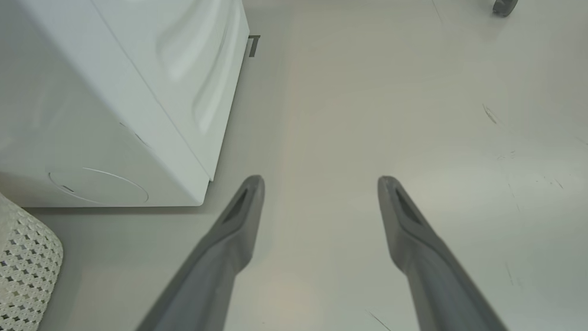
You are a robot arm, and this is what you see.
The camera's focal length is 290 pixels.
(1) the camera and the castor wheel at pixel column 503, row 4 less than 150 cm apart?
Solution: Yes.
(2) Find the depth of point column 58, row 264. Measure in cm. Number only.
Solution: 40.1
(3) Depth check: which is nearer the camera, point column 234, row 328 or point column 311, row 139?
Solution: point column 234, row 328
(4) Camera-to-point column 50, row 97 range? Measure in cm. Number only.
Solution: 24.9
(5) How far from the camera would you say point column 416, row 51 is? Measure in cm. Number only.
Solution: 63.2
(6) the camera and point column 402, row 305 more than 70 cm apart?
Solution: No.
(7) What's the camera depth reading for point column 192, row 72? Measure in cm. Number only.
Solution: 40.1
(8) how far is it the castor wheel at pixel column 503, row 4 to point column 50, row 97
Measure in cm. Number only.
Solution: 87.5
